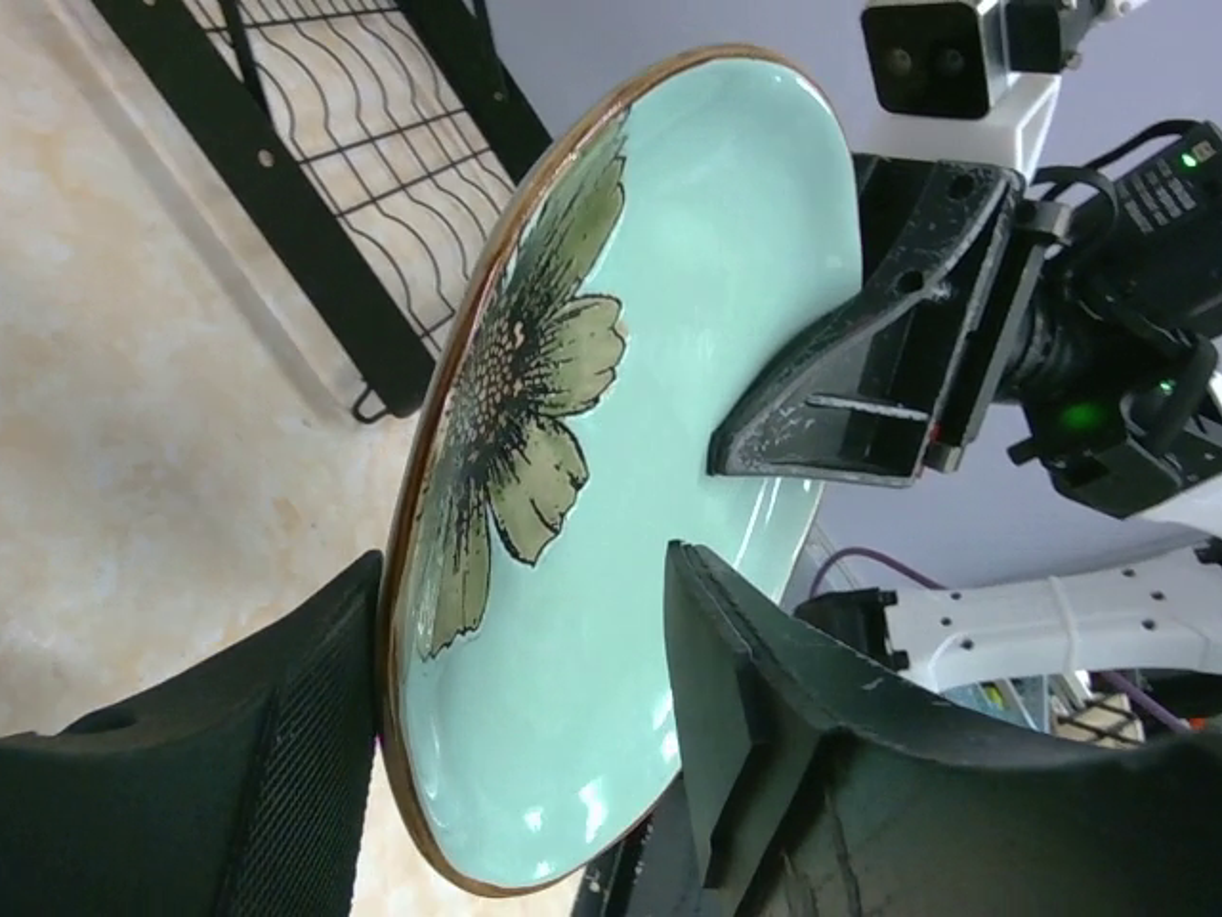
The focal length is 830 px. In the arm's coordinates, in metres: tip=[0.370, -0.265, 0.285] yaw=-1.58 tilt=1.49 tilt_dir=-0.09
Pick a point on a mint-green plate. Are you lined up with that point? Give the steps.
Mint-green plate: at (674, 249)
Spot straight below the gripper: (473, 597)
Offset right in the picture ≈ 0.018 m
Offset up in the picture ≈ 0.077 m
Picture right, in the arm's axes = (cos(yaw), sin(yaw)) = (cos(-1.58), sin(-1.58)) = (-0.009, -1.000)
Picture up, in the arm's axes = (-sin(yaw), cos(yaw)) = (1.000, -0.009)
Move = offset right × picture right + offset up × picture up = 0.018 × (-0.009, -1.000) + 0.077 × (1.000, -0.009) = (0.077, -0.019) m
Goal = tip + move = (0.370, -0.265) + (0.077, -0.019) = (0.447, -0.284) m
Distance to move = √(0.077² + (-0.019)²) = 0.079 m
Lined up (within 0.02 m)? 0.079 ≥ 0.02, so no
